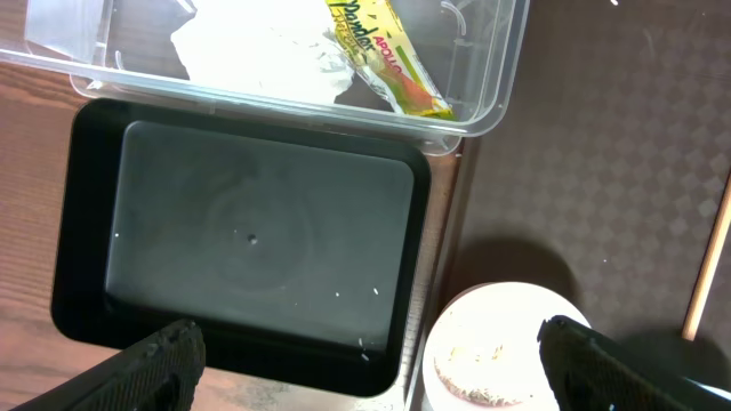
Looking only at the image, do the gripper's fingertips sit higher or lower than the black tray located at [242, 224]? lower
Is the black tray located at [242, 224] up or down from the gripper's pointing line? down
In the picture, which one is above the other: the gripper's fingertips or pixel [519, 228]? pixel [519, 228]
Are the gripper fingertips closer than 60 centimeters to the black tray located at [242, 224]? yes
